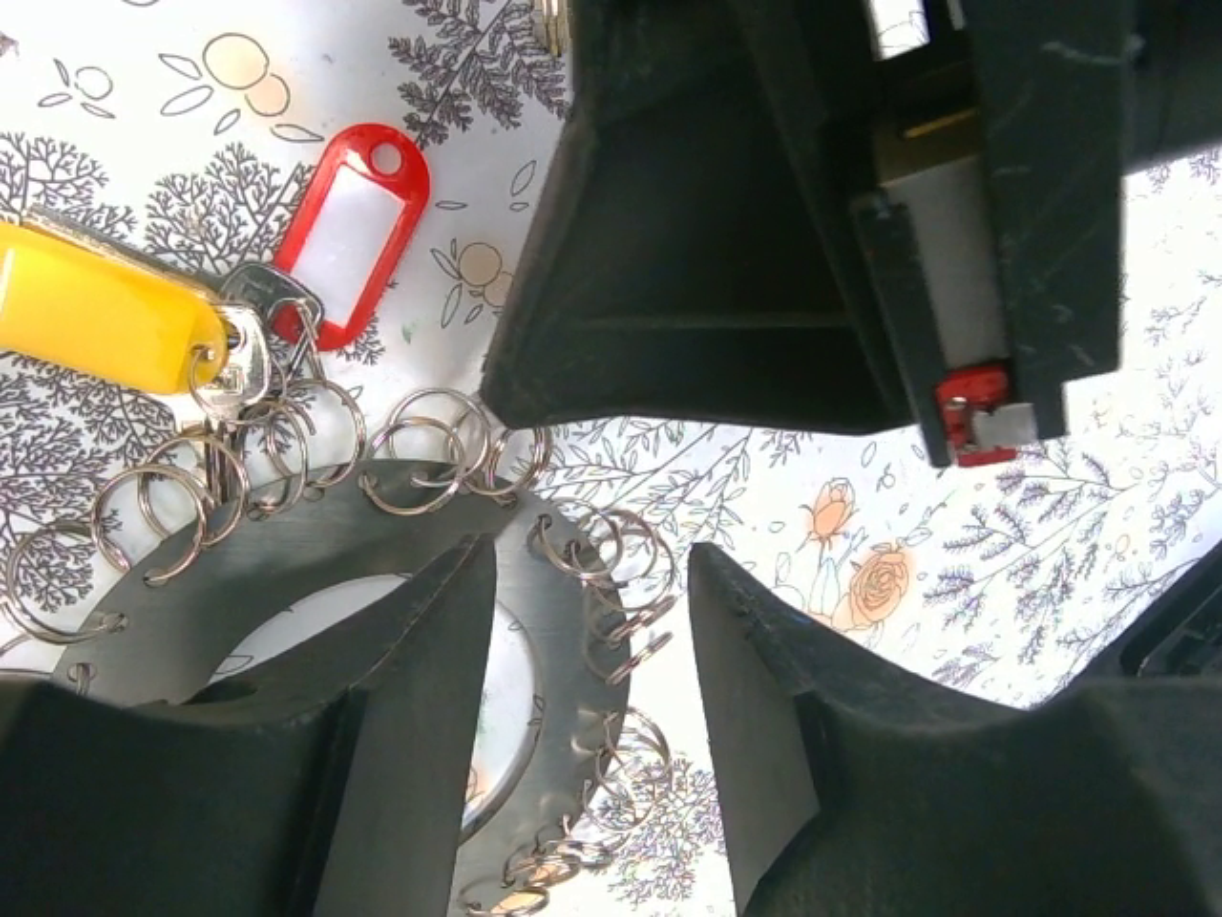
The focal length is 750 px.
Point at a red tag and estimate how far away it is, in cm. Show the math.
Pixel: (367, 195)
Endpoints: (318, 295), (398, 132)
Span in the image = √((398 − 318)² + (295 − 132)²) = 182 px
True span ≈ 3.8 cm
Distance = focal length × true span / span in the image = 750 × 3.8 / 182 = 15.7 cm
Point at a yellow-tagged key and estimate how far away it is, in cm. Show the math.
Pixel: (90, 314)
Endpoints: (89, 372), (122, 261)
Span in the image = √((122 − 89)² + (372 − 261)²) = 116 px
True span ≈ 2.1 cm
Distance = focal length × true span / span in the image = 750 × 2.1 / 116 = 13.6 cm
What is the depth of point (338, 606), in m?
0.175
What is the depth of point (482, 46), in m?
0.159
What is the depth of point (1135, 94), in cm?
6.6
